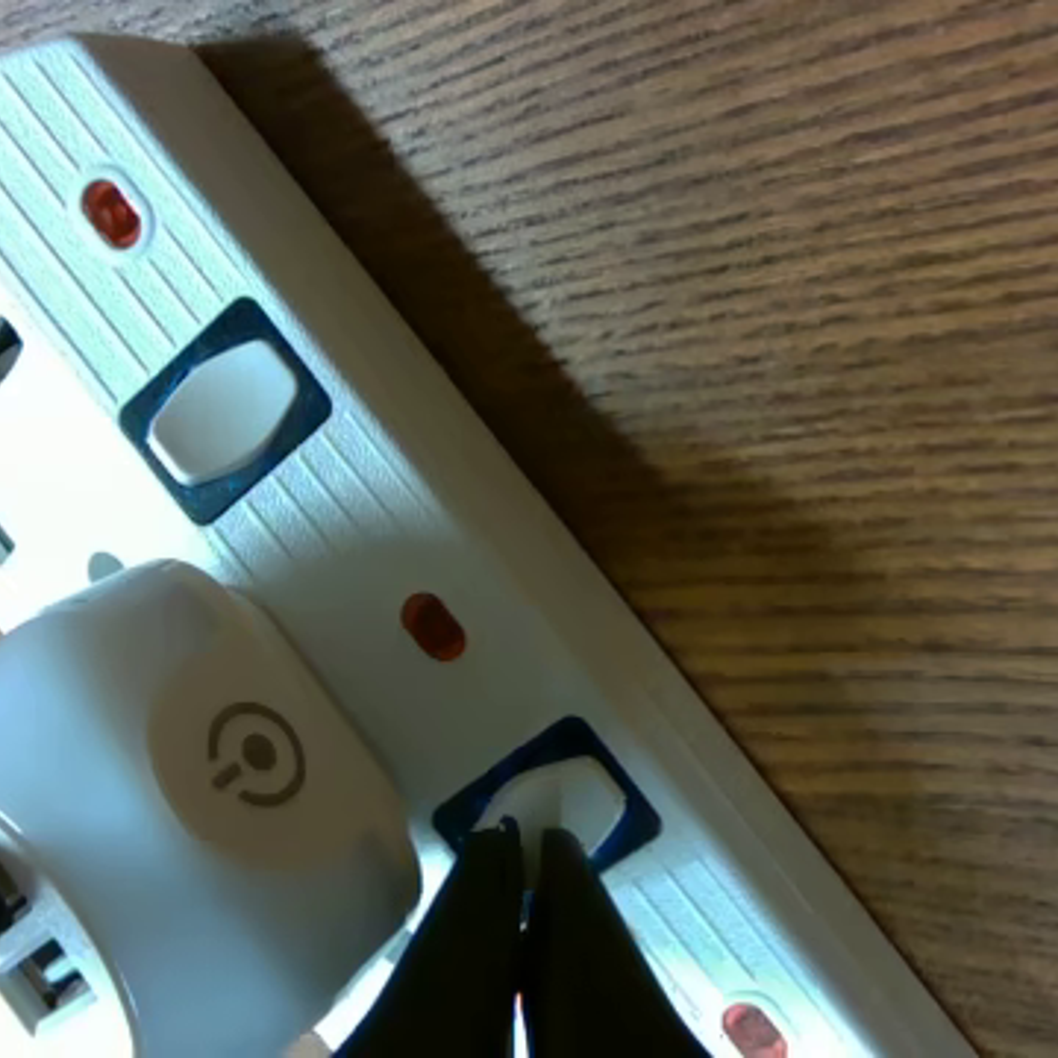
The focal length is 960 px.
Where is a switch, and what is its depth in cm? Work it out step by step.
Location: (224, 409)
Opposite edges: (188, 376), (263, 451)
Apparent size = sqrt((263 - 188)^2 + (451 - 376)^2) = 106 px
True size ≈ 1.1 cm
Depth = focal length * true size / apparent size = 960 * 1.1 / 106 = 10.0 cm
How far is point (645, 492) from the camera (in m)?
0.105
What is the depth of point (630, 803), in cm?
9.8
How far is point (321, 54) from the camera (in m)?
0.102
